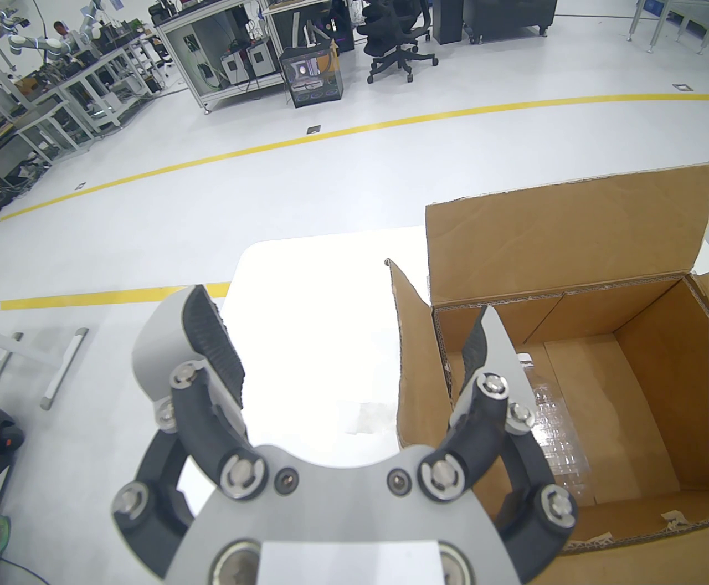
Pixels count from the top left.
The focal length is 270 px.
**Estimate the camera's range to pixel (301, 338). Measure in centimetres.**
50.9 centimetres

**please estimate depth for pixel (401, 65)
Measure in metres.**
2.408 metres

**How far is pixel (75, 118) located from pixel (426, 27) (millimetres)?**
4557 millimetres

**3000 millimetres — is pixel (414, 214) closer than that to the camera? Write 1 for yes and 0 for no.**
1

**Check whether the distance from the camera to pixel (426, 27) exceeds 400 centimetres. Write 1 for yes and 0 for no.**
0

